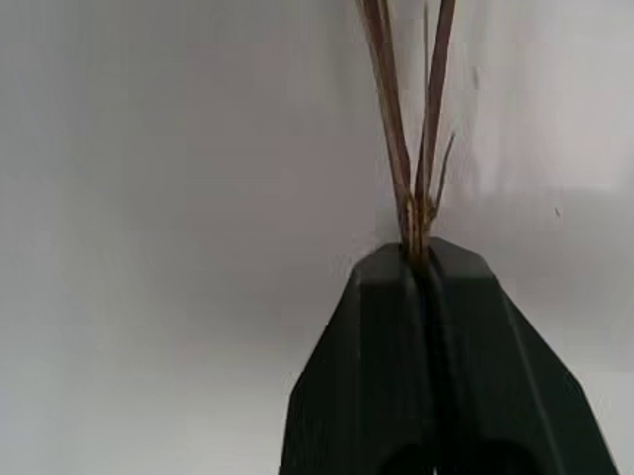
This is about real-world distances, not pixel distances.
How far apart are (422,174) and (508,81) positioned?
0.027 metres

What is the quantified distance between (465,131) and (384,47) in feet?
0.084

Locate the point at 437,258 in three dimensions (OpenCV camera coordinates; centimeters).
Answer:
(1.8, 0.3, 8.4)

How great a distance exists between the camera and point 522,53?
0.356 feet

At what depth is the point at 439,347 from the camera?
0.231 feet

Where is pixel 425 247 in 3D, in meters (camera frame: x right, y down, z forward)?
(0.016, 0.001, 0.084)

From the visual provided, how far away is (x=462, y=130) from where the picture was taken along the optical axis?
11.1cm

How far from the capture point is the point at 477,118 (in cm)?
11.0

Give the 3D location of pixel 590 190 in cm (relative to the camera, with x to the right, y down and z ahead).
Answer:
(5.6, -1.0, 11.4)

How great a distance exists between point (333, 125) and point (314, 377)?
0.056 meters

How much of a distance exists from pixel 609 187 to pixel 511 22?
0.039 metres

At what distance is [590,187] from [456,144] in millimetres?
30

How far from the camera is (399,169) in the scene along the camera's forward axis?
0.105m

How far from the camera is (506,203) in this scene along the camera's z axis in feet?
0.371

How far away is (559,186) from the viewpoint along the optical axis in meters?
0.113

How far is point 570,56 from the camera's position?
109 mm

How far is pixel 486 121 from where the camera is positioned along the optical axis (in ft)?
0.363
